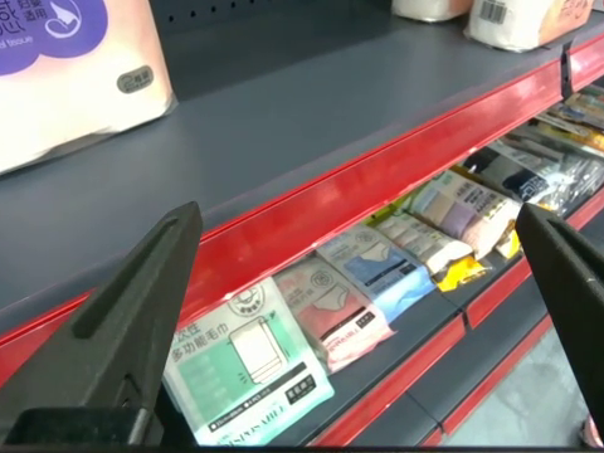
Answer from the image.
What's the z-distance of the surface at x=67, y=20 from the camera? around 245 millimeters
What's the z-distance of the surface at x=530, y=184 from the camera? around 726 millimeters
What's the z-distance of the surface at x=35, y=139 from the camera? around 265 millimeters
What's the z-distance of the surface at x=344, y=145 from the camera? around 267 millimeters
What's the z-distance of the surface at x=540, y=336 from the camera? around 1056 millimeters
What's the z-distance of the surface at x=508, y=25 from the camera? around 368 millimeters
